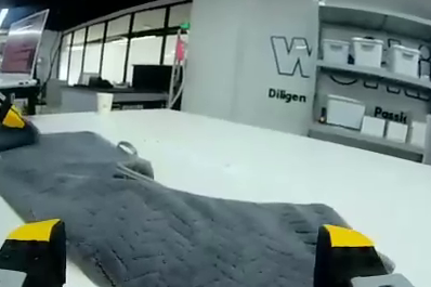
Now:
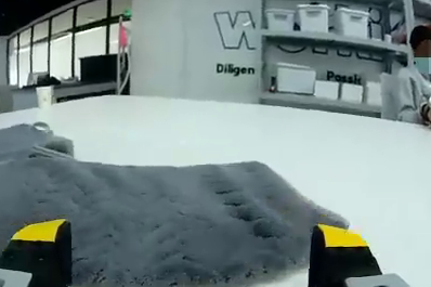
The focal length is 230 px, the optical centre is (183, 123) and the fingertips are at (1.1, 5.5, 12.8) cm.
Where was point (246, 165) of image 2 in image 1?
[315, 206]
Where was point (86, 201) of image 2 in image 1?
[186, 232]
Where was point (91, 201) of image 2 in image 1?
[191, 232]
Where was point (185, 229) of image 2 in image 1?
[276, 262]
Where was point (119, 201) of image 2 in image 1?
[214, 232]
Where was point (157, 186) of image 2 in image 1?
[245, 221]
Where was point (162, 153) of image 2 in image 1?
[223, 179]
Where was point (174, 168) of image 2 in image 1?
[256, 204]
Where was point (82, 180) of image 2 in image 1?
[178, 209]
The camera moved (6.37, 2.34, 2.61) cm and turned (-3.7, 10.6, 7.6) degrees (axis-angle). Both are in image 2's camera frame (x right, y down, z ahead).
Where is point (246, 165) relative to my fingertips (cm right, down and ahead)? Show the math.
Same point in image 1: (315, 206)
Lens distortion: too large to triangulate
Depth: about 27.0 cm
Right of the camera: about 7.7 cm
Down from the camera: about 5.0 cm
From the fingertips = (right, down, depth) - fingertips = (7.7, 5.0, 27.0) - (1.1, 5.5, 12.8) = (6.6, -0.5, 14.2) cm
Is that point where the fingertips would close? no
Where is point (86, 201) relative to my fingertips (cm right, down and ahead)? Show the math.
Same point in image 1: (186, 232)
Lens distortion: too large to triangulate
Depth: about 18.4 cm
Right of the camera: about -8.8 cm
Down from the camera: about 7.0 cm
From the fingertips = (right, down, depth) - fingertips = (-8.8, 7.0, 18.4) - (1.1, 5.5, 12.8) = (-9.9, 1.5, 5.6) cm
Is that point where the fingertips would close? no
